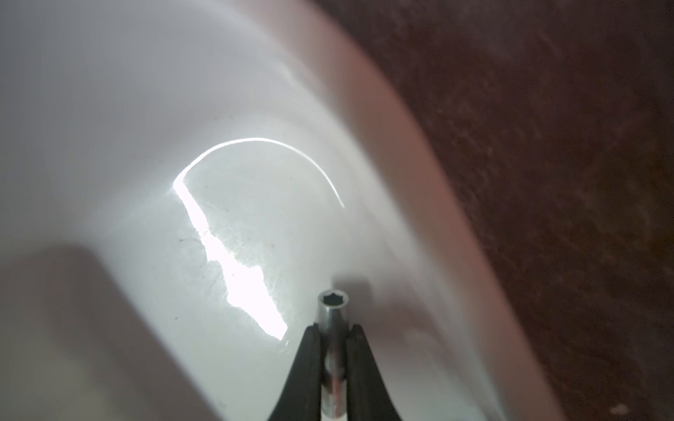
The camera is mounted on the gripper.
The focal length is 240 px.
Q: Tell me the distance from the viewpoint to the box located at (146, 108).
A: Roughly 87 millimetres.
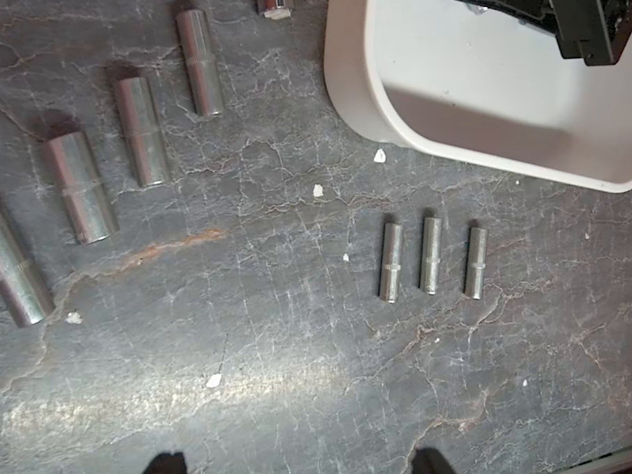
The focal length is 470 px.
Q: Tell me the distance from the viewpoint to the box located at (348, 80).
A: Roughly 237 millimetres.
